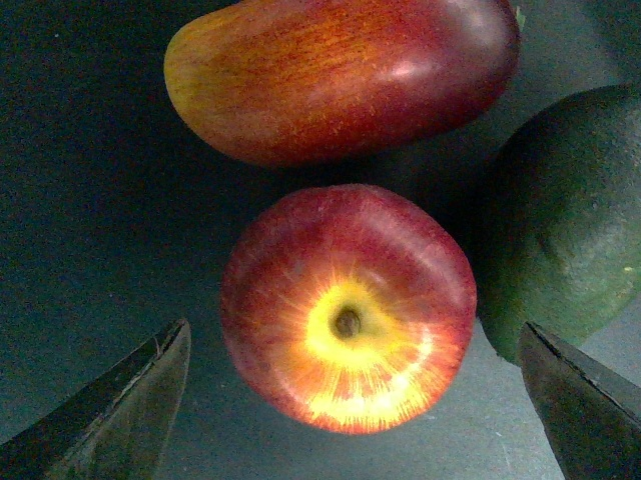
Relative to my fingertips, how far to the side is the apple? Measure in mm. No need to be exact. Return JSON. Use signs: + is right. Answer: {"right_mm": -1}
The dark green fruit @ (567, 221) — how far ahead of the fingertips along the approach axis? Measure in mm. No need to be exact. Return JSON. Answer: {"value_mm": 24}
Is the long red-orange fruit @ (340, 76) still farther away than 18 mm along the line the tool tip is pointing? Return JSON. Answer: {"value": true}
Aligning with the dark green fruit @ (567, 221). Lateral correction? Vertical correction? Measure in mm. No need to be exact. Return JSON. Count right and down as positive. Answer: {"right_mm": 61, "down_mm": -20}
Find the gripper-frame vertical offset from the pointing axis to the long red-orange fruit @ (340, 76). Measure in mm. No need to be exact. Return JSON. Use signs: + is down. Answer: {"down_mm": -55}
If I wanted my jaws lined up with the long red-orange fruit @ (340, 76), how far would I slide sideways? Measure in mm. No need to be exact. Return JSON. Count right as positive. Answer: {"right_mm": -3}
